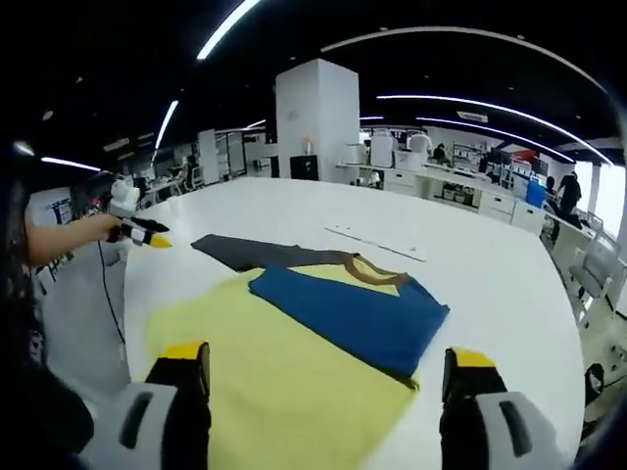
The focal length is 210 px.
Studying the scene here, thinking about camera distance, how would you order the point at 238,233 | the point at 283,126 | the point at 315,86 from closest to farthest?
the point at 238,233 → the point at 315,86 → the point at 283,126

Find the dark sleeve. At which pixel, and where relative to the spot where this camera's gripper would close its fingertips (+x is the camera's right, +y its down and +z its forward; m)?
(250,253), offset (-0.187, -0.053, 0.348)

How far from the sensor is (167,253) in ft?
1.613

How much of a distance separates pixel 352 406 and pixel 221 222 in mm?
710

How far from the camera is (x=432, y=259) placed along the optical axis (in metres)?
0.434

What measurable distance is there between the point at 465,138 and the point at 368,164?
5278mm

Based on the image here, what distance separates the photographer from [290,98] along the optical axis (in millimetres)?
2477

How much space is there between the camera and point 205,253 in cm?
48.5

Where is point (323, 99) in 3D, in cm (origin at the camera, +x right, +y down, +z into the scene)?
(0.3, -211.1, 229.0)

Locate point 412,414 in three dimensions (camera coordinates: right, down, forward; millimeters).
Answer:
(96, 174, 155)

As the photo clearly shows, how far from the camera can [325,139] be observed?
8.454ft

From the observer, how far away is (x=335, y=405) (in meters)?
0.176

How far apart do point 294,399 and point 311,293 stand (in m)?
0.182

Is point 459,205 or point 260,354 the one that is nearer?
point 260,354

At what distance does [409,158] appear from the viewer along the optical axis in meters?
2.028

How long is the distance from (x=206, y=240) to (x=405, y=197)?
2.945 feet

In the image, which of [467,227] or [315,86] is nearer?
[467,227]

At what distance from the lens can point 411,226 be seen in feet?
1.994
